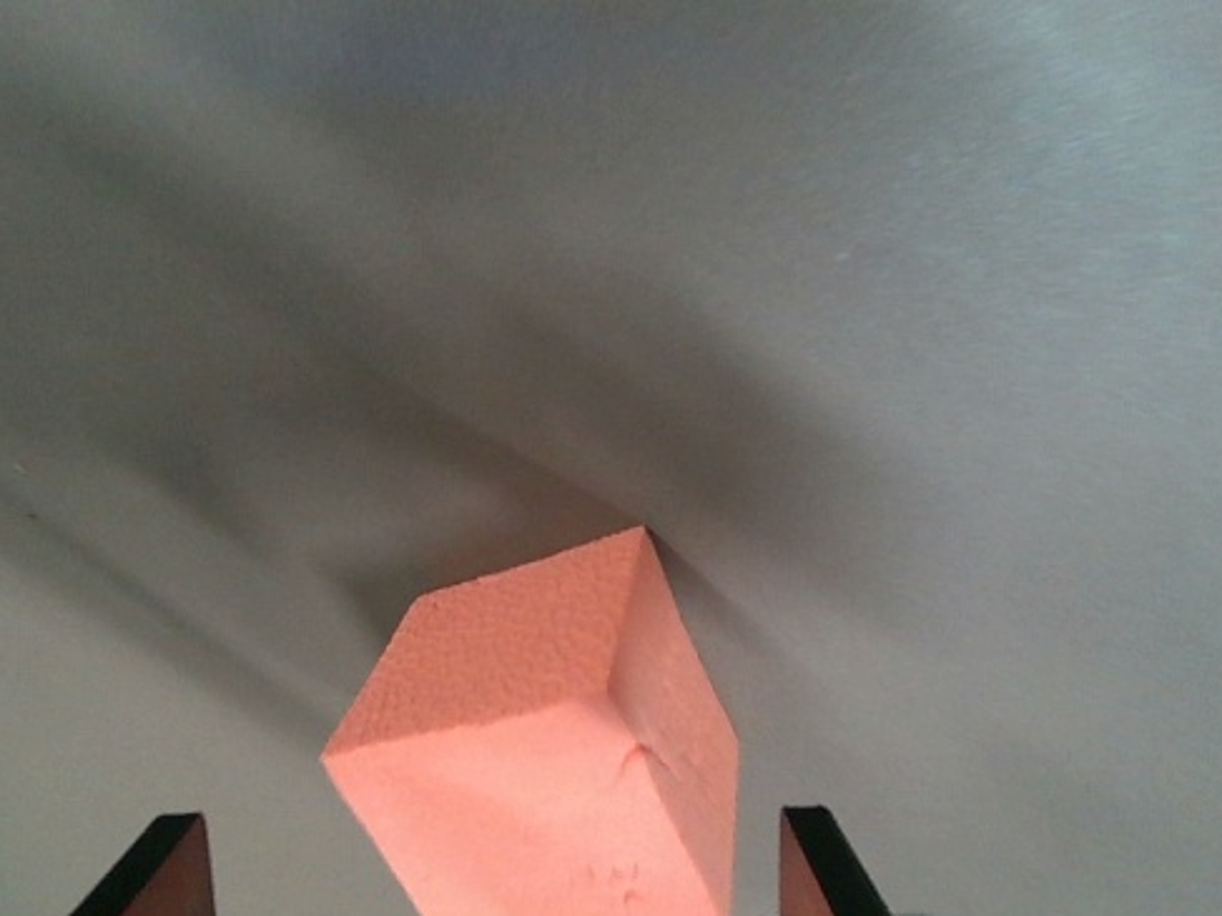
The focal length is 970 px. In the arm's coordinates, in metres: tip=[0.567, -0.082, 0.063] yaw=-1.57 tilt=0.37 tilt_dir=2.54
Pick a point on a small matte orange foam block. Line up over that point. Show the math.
Small matte orange foam block: at (533, 754)
Spot straight below the gripper: (517, 809)
Offset right in the image ≈ 0.003 m
Offset up in the image ≈ 0.012 m
Image right, in the arm's axes = (cos(yaw), sin(yaw)) = (cos(-1.57), sin(-1.57)) = (0.001, -1.000)
Image up, in the arm's axes = (-sin(yaw), cos(yaw)) = (1.000, 0.001)
Move = offset right × image right + offset up × image up = 0.003 × (0.001, -1.000) + 0.012 × (1.000, 0.001) = (0.012, -0.003) m
Goal = tip + move = (0.567, -0.082) + (0.012, -0.003) = (0.579, -0.085) m
Length of the move = √(0.012² + (-0.003)²) = 0.012 m
Lined up before moving (within 0.02 m)? 0.012 < 0.02, so yes
